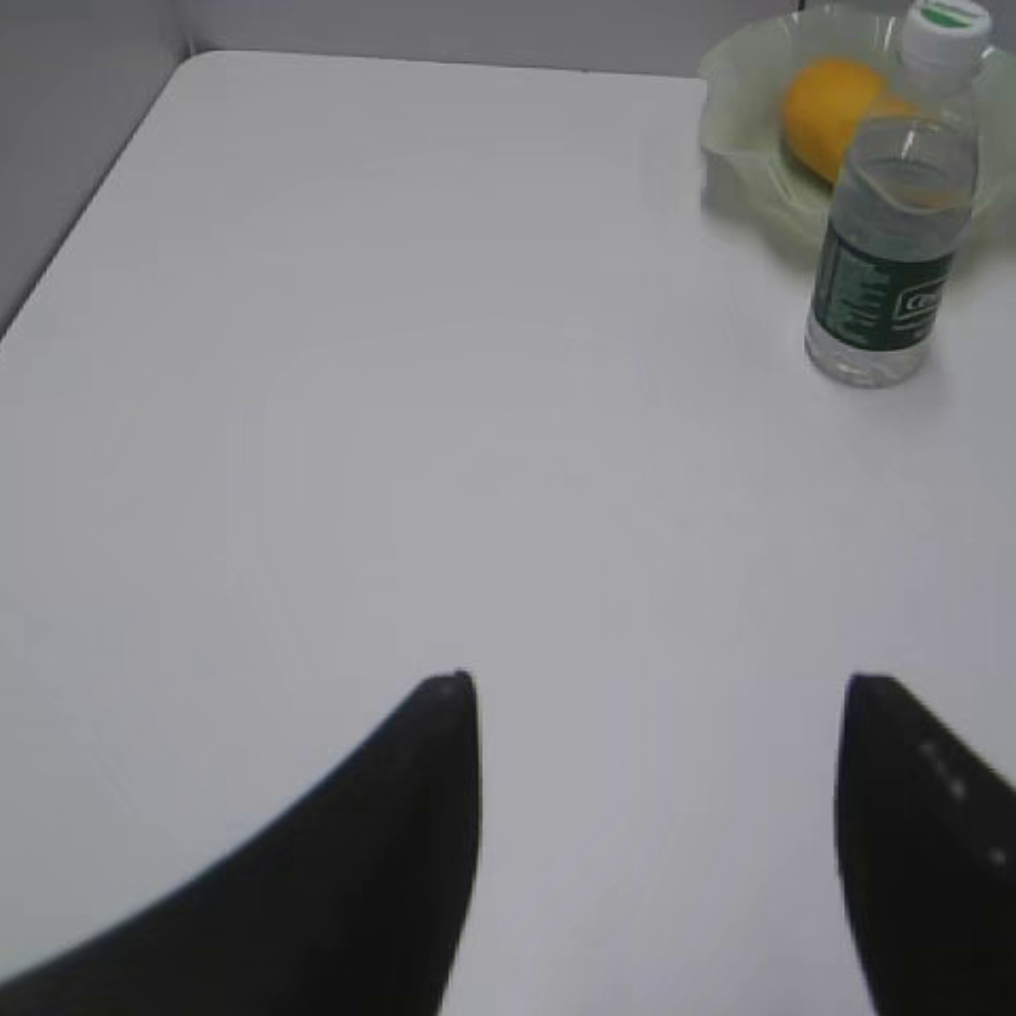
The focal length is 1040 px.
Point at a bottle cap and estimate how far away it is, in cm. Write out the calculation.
Pixel: (945, 32)
Edge pixels: (902, 38), (989, 38)
Size in the image = 989 - 902 = 87 px
Actual size ≈ 3.1 cm
Depth = focal length * actual size / size in the image = 1040 * 3.1 / 87 = 37.1 cm
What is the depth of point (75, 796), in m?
0.35
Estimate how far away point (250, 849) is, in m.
0.08
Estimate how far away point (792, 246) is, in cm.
57.8
